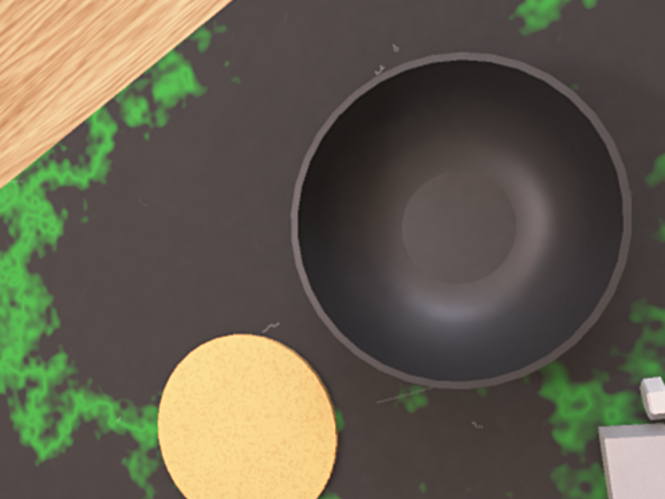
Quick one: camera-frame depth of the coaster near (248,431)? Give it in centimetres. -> 31.8cm, roughly.
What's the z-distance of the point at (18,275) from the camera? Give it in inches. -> 14.5in, roughly.
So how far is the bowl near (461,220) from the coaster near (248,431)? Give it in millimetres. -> About 157mm.
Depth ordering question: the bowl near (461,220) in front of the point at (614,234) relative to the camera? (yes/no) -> No
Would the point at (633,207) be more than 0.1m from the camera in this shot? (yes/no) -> Yes
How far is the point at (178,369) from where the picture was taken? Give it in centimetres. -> That's 33.1cm.
